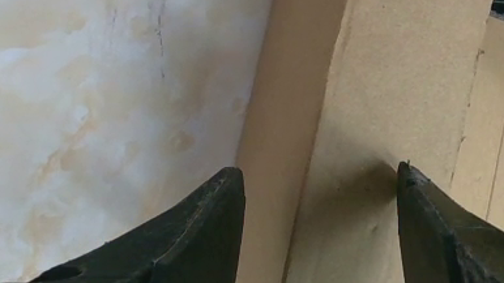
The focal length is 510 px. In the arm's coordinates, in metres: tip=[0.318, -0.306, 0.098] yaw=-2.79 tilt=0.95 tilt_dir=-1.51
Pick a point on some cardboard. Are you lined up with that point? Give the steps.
Cardboard: at (374, 81)
Where the gripper would land, going straight down: (318, 179)
Error right in the image ≈ 0.014 m
Error up in the image ≈ 0.028 m
Image right, in the arm's axes = (cos(yaw), sin(yaw)) = (cos(-2.79), sin(-2.79)) = (-0.939, -0.344)
Image up, in the arm's axes = (-sin(yaw), cos(yaw)) = (0.344, -0.939)
Move = error right × image right + error up × image up = 0.014 × (-0.939, -0.344) + 0.028 × (0.344, -0.939) = (-0.004, -0.031) m
Goal = tip + move = (0.318, -0.306) + (-0.004, -0.031) = (0.314, -0.337) m
Length of the move = √((-0.004)² + (-0.031)²) = 0.031 m
Lined up (within 0.02 m)? 0.031 ≥ 0.02, so no
